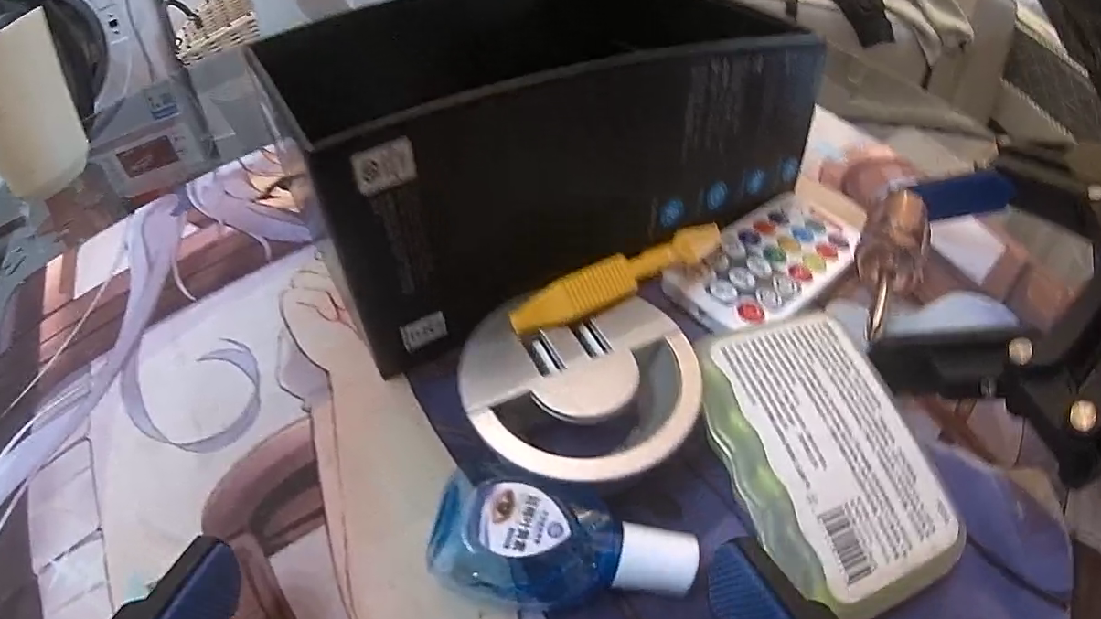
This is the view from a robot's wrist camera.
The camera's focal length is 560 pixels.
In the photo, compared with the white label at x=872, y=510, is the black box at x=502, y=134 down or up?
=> up
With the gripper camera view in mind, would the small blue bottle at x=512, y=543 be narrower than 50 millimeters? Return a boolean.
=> true
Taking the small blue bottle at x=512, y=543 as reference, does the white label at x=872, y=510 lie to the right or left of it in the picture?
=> right
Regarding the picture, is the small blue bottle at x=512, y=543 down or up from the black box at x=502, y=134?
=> down
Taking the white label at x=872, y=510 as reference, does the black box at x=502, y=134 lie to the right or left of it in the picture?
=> left
